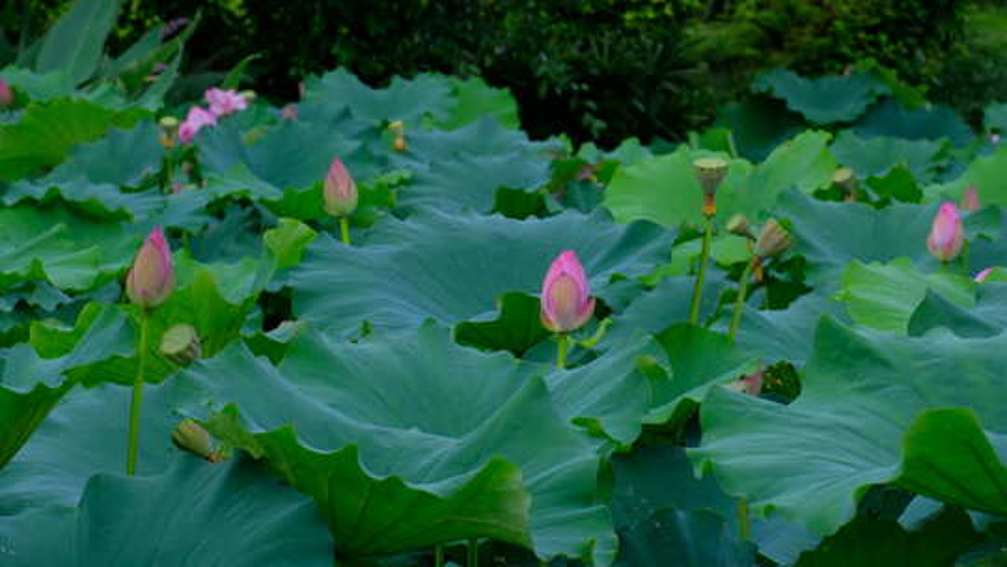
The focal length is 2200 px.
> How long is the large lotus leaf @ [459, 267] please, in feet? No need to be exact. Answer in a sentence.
The actual length of the large lotus leaf @ [459, 267] is close to 2 ft.
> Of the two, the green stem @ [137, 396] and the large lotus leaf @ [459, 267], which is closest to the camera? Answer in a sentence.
Looking at the green stem @ [137, 396] and the large lotus leaf @ [459, 267], what sits nearer the lens is the green stem.
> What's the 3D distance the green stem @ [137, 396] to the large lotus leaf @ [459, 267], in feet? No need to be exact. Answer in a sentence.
The Euclidean distance from the green stem @ [137, 396] to the large lotus leaf @ [459, 267] measures 3 ft.
